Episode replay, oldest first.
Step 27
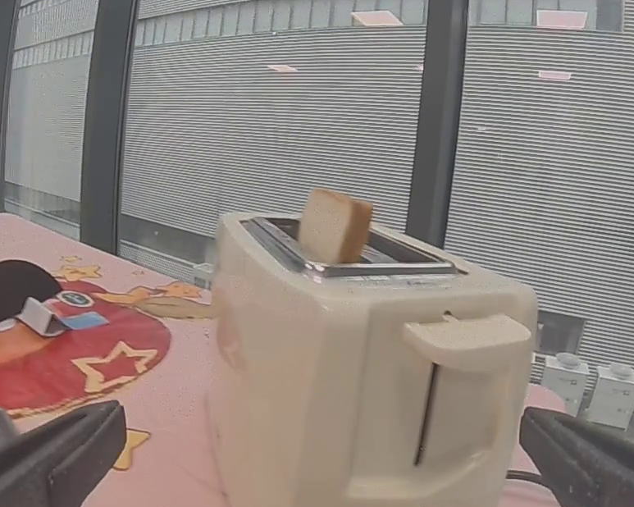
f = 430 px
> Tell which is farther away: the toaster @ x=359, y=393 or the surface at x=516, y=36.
surface at x=516, y=36
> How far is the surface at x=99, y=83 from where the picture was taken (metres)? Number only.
1.65
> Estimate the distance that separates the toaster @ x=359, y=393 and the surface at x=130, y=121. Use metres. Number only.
1.90
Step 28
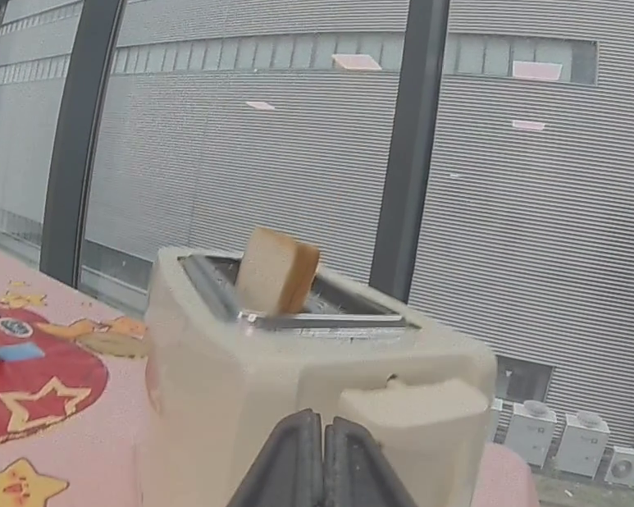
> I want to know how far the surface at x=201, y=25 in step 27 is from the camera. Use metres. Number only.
1.47
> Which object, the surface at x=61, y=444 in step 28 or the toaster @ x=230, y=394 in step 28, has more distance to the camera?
surface at x=61, y=444 in step 28
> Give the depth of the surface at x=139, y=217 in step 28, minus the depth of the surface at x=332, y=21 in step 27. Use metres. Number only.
0.39
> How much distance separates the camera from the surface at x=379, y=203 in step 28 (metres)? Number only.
1.14
